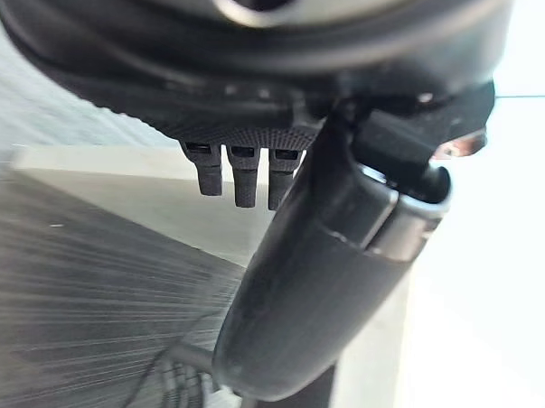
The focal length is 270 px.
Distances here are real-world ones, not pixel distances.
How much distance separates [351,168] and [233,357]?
66 mm

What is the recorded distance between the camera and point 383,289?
0.202 feet

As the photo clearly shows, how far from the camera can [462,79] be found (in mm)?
49

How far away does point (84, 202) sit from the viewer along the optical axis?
68.3cm

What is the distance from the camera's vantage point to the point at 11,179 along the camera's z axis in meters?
0.565

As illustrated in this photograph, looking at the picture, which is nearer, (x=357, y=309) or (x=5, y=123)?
(x=357, y=309)

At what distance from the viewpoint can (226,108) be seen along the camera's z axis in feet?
0.205

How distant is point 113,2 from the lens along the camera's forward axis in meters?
0.042

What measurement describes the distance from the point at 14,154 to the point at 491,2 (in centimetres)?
76.5

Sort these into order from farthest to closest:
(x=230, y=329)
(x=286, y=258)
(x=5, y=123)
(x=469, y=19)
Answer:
(x=5, y=123) → (x=230, y=329) → (x=286, y=258) → (x=469, y=19)

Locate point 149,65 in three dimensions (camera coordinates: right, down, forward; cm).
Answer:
(-2.2, -2.5, 5.2)

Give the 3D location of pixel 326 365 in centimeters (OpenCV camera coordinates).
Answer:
(1.5, 4.6, 7.5)

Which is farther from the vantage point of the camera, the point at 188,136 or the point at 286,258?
the point at 188,136

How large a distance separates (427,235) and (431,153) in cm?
1.7

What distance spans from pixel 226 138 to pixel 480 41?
69 millimetres

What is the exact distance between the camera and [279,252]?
64mm

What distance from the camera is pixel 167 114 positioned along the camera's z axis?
0.224 ft

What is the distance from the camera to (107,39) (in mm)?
47

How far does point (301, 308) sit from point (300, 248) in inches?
0.63

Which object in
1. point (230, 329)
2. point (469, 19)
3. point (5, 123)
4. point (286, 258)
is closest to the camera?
point (469, 19)

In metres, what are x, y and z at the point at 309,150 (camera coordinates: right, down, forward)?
(0.009, -0.013, 0.064)

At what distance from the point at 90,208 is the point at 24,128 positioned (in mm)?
210

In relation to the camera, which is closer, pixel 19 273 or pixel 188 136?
pixel 188 136
